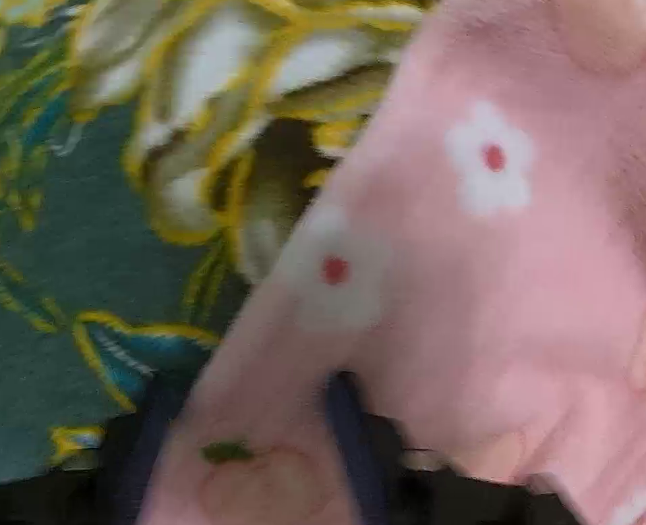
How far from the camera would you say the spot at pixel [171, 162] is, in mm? roughly 117 millimeters
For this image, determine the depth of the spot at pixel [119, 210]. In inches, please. roughly 5 inches
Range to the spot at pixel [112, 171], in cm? roughly 12 centimeters
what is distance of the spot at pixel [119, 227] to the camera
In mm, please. roughly 119 millimeters
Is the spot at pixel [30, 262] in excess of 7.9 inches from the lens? no
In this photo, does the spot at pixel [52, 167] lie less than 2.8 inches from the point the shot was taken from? no
